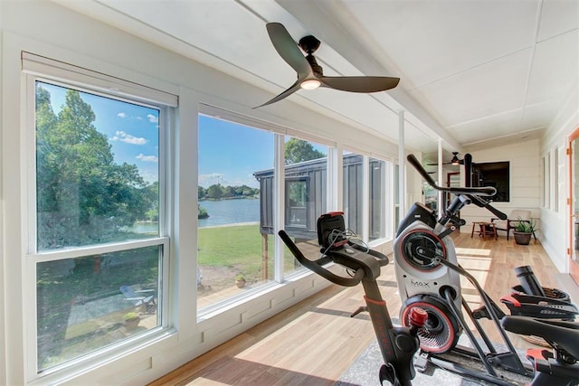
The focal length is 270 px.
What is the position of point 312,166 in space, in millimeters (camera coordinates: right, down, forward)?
(332, -378, 3930)

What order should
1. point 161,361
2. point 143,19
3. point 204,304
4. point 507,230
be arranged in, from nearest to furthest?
point 143,19
point 161,361
point 204,304
point 507,230

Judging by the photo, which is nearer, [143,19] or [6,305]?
[6,305]

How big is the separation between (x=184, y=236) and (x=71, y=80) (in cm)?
125

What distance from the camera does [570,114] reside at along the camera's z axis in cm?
397

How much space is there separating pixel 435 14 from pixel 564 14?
1118mm

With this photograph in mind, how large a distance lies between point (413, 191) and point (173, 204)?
6619 mm

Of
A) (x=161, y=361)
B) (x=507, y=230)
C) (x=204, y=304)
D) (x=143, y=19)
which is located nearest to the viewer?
(x=143, y=19)

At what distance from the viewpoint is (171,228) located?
218 centimetres

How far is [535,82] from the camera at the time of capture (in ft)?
11.3

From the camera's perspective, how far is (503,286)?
3734 mm

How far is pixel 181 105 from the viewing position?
2.15m

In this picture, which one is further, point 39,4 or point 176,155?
point 176,155

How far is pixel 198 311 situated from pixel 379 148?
4496mm

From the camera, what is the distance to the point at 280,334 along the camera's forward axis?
261cm

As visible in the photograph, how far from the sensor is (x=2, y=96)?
1.39 meters

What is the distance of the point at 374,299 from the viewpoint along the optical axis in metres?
1.57

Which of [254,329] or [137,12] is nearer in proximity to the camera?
[137,12]

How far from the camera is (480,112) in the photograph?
445 cm

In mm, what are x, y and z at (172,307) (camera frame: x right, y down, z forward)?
(-930, 912, 2164)

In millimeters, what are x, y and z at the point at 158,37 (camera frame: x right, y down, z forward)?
(-897, -1068, 1872)

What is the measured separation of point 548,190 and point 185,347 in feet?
25.8

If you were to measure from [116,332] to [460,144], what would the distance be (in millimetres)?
8283
